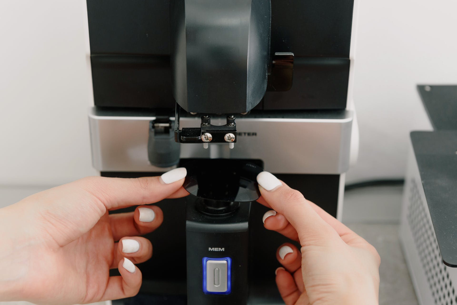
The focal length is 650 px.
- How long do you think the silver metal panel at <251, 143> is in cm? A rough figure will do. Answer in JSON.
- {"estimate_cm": 20}
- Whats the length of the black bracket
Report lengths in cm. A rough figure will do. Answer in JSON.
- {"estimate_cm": 4}
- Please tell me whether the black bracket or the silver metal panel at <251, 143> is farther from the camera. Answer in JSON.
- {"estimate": "silver metal panel"}
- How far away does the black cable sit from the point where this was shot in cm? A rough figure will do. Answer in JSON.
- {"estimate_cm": 73}
